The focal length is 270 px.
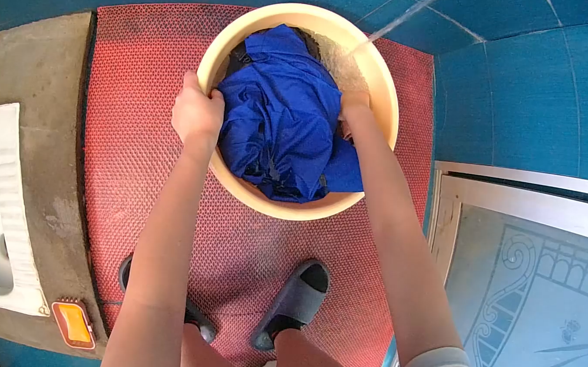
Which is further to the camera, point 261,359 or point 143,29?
point 261,359

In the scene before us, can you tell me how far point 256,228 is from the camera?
1.804 feet

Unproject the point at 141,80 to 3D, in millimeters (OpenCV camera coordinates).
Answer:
(-287, -198, 422)

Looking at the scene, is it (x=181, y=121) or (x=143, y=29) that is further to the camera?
(x=143, y=29)

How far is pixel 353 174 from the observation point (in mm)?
449

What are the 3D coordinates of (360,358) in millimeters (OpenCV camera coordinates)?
(243, 582, 738)

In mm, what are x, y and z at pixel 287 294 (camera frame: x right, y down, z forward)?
(-9, 249, 565)

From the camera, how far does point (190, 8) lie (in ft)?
1.337

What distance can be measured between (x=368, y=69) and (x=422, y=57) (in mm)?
288

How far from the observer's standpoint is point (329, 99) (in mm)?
409

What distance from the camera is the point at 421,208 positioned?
2.312ft

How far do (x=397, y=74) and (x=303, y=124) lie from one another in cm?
38.1

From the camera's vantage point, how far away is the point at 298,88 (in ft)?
1.303

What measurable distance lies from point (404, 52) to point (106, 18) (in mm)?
704

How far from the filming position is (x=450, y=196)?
26.06 inches

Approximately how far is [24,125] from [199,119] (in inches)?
15.31

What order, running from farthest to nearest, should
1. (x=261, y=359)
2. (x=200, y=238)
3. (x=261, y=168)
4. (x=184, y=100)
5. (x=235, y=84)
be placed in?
(x=261, y=359)
(x=200, y=238)
(x=261, y=168)
(x=235, y=84)
(x=184, y=100)

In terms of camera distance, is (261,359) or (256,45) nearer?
(256,45)

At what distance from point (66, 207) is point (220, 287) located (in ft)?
1.212

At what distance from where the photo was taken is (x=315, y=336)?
0.660m

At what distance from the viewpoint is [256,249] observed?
1.833 feet

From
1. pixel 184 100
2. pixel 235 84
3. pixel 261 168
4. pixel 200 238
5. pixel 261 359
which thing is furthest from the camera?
pixel 261 359

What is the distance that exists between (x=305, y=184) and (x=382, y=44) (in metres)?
0.438
